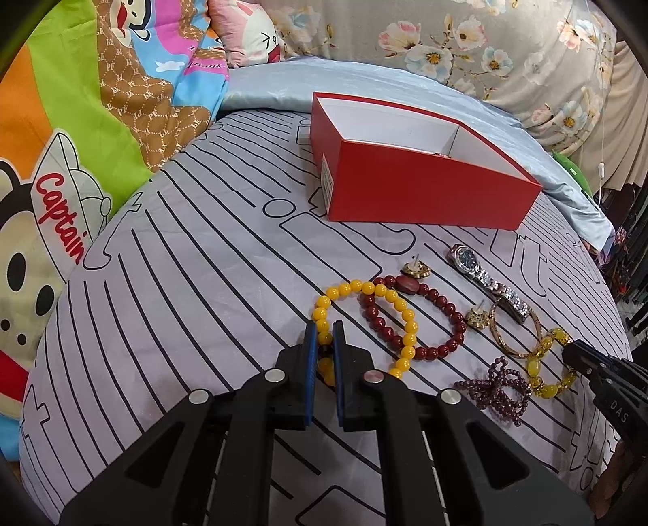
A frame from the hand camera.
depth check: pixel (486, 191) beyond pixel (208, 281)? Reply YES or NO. YES.
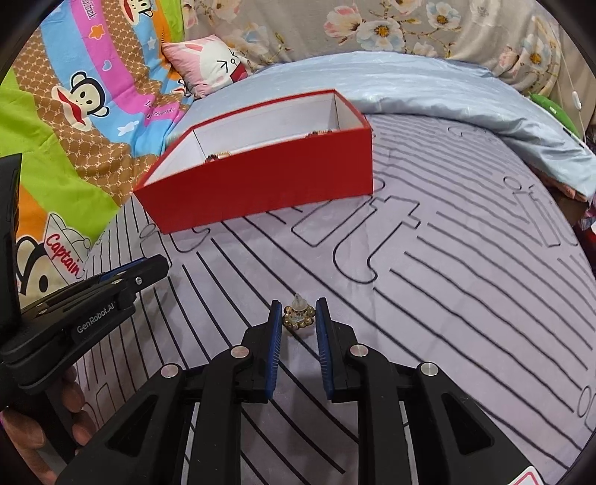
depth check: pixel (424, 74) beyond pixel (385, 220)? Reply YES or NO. YES.
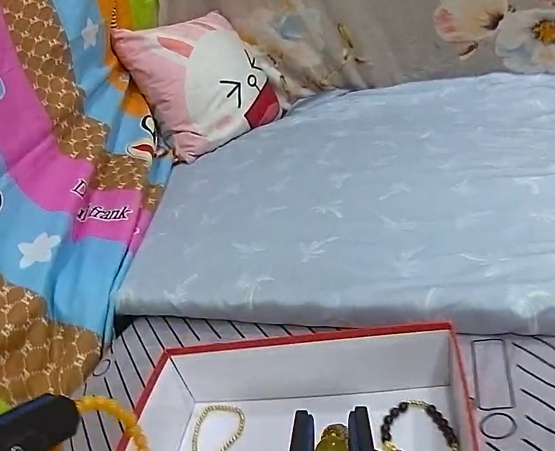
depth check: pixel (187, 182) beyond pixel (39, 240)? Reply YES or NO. YES.
